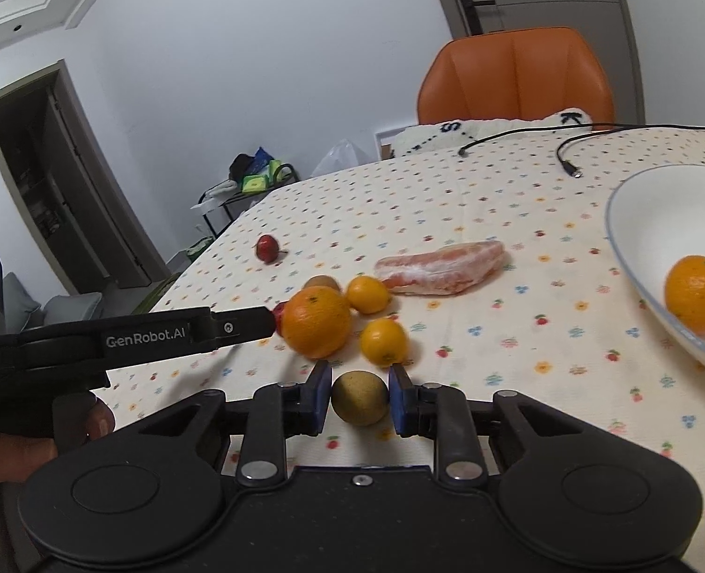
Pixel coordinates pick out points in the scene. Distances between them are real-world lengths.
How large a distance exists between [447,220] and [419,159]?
189 mm

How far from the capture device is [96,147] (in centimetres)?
191.8

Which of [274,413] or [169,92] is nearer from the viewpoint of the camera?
[274,413]

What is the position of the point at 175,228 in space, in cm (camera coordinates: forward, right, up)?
(244.9, -137.5, 44.5)

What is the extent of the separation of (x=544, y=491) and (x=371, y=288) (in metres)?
0.169

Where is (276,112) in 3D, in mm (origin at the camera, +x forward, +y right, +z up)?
(1675, -411, 928)

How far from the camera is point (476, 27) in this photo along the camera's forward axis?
1130 millimetres

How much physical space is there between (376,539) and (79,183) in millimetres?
3133

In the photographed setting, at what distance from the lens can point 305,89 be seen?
1557mm

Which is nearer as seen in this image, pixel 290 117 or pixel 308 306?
pixel 308 306

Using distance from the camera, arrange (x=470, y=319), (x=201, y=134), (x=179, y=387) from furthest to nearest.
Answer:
(x=201, y=134) > (x=179, y=387) > (x=470, y=319)

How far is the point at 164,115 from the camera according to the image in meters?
1.828

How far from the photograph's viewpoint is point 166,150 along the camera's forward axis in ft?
6.571

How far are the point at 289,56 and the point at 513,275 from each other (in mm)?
1741

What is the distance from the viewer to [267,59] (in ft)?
4.863

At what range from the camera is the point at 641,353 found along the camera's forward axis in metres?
0.122

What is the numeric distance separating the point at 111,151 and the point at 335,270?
2.674 meters

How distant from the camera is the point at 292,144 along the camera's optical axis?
5.824ft

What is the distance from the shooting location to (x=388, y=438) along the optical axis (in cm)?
14.6

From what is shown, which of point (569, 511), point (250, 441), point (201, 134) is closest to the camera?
point (569, 511)

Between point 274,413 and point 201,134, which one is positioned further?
point 201,134

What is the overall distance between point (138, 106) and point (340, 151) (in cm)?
156.3

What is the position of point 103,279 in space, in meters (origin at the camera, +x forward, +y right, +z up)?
(2.929, -2.565, 0.076)
